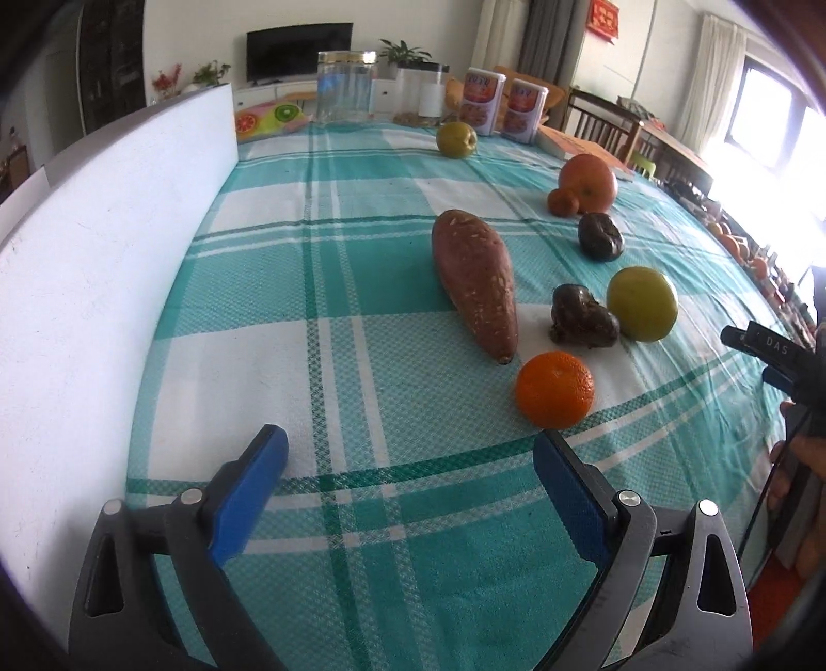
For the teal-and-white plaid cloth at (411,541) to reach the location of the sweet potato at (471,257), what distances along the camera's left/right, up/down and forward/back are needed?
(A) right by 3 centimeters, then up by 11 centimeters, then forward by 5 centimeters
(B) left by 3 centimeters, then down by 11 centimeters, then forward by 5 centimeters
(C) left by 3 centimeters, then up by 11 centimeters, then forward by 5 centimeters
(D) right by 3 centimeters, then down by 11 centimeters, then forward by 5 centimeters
(A)
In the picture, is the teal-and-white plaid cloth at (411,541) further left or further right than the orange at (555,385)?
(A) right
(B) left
(B)
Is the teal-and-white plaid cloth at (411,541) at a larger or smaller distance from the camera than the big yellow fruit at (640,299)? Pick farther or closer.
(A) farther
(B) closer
(B)
